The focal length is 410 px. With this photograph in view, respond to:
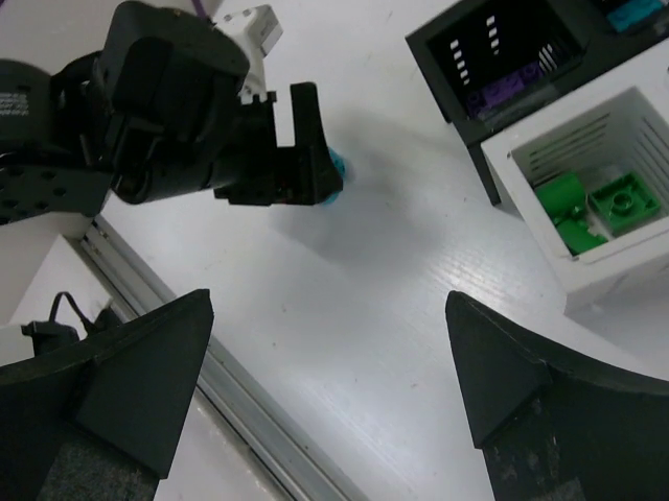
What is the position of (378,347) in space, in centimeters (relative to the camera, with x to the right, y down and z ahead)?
(3.4, 9.6, 39.5)

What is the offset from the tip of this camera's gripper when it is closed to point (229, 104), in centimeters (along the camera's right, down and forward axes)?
(-6.2, -10.4, 9.4)

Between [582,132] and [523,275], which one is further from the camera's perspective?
[523,275]

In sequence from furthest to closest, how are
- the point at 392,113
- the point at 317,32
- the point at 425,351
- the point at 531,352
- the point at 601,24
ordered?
the point at 317,32 → the point at 392,113 → the point at 425,351 → the point at 601,24 → the point at 531,352

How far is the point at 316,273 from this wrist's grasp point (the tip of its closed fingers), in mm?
296

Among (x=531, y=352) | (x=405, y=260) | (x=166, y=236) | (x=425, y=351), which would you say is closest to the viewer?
(x=531, y=352)

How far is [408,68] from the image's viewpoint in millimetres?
448

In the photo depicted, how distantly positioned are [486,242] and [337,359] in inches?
7.25

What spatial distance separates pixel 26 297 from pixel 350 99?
25.09 inches

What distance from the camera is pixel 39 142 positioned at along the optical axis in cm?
20.5

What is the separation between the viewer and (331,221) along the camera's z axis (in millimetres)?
450

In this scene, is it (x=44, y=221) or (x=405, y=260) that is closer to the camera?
(x=405, y=260)

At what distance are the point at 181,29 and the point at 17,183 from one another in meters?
0.115

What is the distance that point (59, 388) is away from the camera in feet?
0.232

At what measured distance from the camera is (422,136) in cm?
42.3

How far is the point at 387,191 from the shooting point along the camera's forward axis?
16.84 inches

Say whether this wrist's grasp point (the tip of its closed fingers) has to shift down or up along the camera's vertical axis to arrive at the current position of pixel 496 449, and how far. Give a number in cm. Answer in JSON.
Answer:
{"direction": "down", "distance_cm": 3.1}

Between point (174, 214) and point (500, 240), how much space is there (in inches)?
16.90

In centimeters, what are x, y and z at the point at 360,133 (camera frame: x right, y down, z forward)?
(1.8, -12.8, 45.8)

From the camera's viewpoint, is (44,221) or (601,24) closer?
(601,24)

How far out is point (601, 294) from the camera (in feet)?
0.944

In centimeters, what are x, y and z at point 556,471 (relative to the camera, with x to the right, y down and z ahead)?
(3.8, 4.0, 7.3)

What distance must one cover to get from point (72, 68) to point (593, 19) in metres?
0.314

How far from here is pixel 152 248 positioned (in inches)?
22.63

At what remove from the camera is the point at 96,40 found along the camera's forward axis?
58.5cm

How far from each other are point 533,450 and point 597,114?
0.230 meters

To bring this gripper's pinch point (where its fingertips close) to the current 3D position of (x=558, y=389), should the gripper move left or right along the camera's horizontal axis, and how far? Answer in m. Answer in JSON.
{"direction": "right", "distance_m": 0.044}
